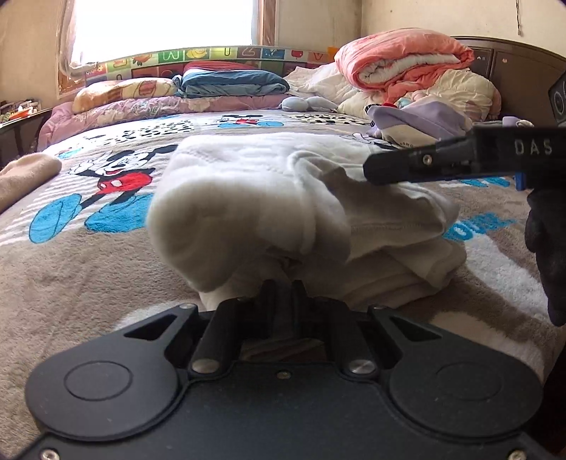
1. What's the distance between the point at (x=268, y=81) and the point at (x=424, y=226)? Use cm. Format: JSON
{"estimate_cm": 137.2}
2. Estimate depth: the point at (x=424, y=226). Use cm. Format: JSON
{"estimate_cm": 13.6}
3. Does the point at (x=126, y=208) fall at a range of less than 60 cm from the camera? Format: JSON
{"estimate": true}
